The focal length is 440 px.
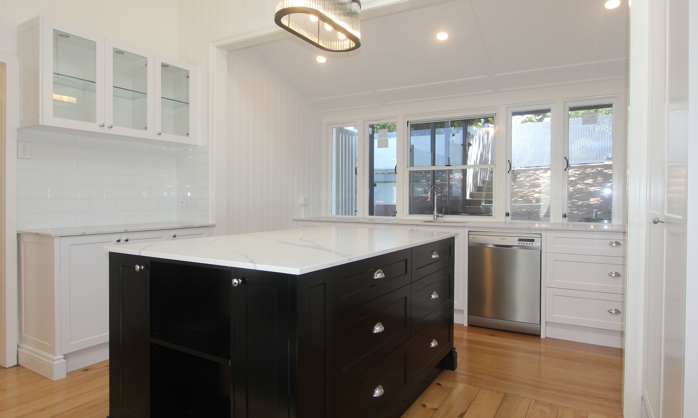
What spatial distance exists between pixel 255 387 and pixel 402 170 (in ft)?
11.4

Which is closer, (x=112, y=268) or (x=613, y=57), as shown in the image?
(x=112, y=268)

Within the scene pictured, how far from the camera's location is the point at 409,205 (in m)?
4.62

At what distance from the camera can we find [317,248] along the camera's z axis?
5.92 ft

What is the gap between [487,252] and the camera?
3542 mm

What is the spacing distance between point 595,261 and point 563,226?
347 millimetres

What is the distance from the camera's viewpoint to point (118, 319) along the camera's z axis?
1823mm

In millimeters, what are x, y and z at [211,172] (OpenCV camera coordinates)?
(-1147, -303, 3600)

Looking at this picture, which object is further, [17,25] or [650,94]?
[17,25]

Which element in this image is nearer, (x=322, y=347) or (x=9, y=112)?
(x=322, y=347)

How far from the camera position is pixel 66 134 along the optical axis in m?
2.97

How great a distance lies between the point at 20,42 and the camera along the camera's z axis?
8.94 feet

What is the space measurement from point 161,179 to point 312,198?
1.72 metres

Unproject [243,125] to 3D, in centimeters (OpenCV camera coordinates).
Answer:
(-96, -76, 394)

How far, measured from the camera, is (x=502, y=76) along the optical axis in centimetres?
384

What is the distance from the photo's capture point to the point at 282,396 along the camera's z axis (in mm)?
1402

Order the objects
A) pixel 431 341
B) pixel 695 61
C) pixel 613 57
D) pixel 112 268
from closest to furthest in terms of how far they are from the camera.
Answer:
pixel 695 61, pixel 112 268, pixel 431 341, pixel 613 57

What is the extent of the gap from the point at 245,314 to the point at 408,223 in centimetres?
274

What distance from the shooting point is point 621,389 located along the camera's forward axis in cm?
250

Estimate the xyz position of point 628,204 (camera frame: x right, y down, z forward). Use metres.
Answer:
(1.36, -0.02, 2.17)

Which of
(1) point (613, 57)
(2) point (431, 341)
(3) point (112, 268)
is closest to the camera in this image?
(3) point (112, 268)

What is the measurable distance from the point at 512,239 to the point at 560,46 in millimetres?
1526

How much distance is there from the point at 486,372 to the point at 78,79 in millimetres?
3225
